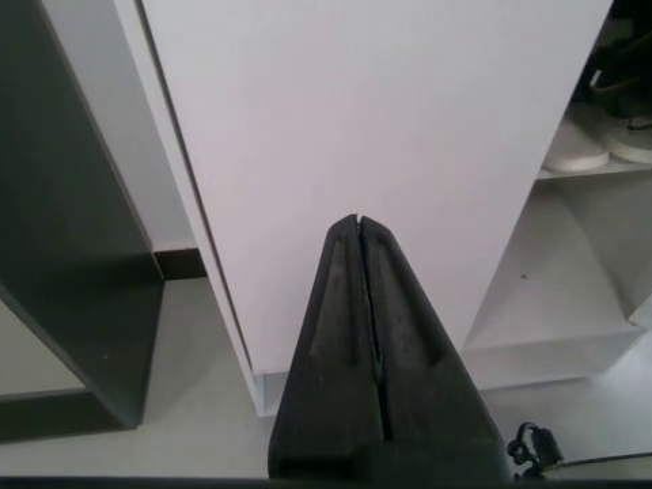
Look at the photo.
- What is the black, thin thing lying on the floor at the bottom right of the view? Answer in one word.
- Cable
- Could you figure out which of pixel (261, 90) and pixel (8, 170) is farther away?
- Looks like pixel (8, 170).
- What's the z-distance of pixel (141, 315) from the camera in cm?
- Somewhere near 67.6 centimetres.
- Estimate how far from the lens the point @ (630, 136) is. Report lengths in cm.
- 44.3 centimetres.
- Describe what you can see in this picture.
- Your closed black gripper points toward a white cabinet with an open door, with shoes on a shelf at the right, a dark frame at the left and a black cable on the pale floor.
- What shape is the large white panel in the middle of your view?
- Flat and rectangular
